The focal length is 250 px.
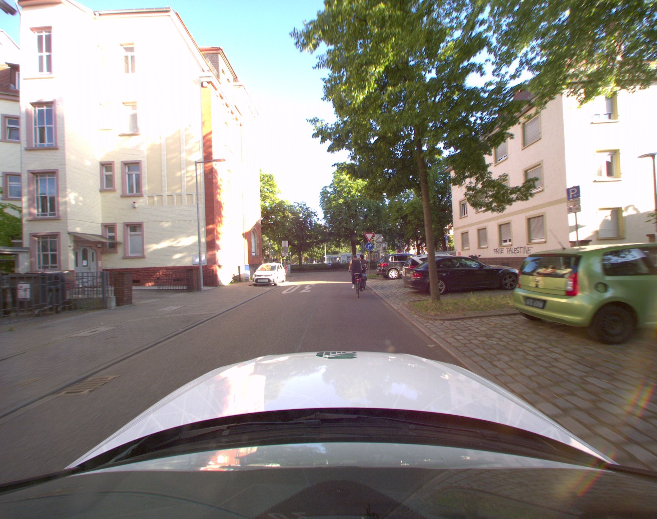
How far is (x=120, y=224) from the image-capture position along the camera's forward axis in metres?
16.0

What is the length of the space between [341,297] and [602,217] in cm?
1475

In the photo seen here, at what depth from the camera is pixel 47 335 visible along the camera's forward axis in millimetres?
5418

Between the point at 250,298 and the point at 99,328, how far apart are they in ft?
17.0

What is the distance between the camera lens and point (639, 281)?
369 cm

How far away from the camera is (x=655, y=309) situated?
11.9 ft

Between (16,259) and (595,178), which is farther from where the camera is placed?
(16,259)

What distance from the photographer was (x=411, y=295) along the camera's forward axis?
30.5 ft

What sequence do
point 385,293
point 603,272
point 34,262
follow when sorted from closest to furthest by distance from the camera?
point 603,272 → point 385,293 → point 34,262

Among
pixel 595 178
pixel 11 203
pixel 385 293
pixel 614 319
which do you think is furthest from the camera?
pixel 11 203

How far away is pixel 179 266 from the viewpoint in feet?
52.2

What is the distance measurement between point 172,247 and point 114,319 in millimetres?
10346

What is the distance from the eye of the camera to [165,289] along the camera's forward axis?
44.9ft

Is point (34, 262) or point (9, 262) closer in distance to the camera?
point (34, 262)

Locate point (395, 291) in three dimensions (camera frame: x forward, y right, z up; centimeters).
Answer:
(1050, 268, -141)

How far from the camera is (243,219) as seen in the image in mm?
21007

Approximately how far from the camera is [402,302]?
7985mm

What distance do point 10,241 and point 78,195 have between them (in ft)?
27.0

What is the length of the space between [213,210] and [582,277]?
56.1 feet

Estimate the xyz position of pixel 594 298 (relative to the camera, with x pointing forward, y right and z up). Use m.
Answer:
(3.70, 3.94, -0.59)

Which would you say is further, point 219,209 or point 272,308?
point 219,209

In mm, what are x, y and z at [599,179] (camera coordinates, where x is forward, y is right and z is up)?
(12753, 13810, 4004)

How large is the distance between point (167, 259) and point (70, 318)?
9.84 m
